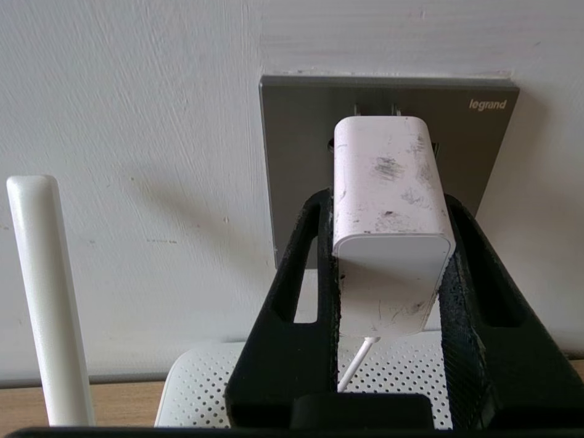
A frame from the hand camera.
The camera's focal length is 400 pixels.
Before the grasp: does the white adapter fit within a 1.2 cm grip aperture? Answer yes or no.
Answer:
No.
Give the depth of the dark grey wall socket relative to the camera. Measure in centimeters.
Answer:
Around 14.8 cm.
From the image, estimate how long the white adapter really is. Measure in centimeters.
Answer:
Around 6.8 cm.
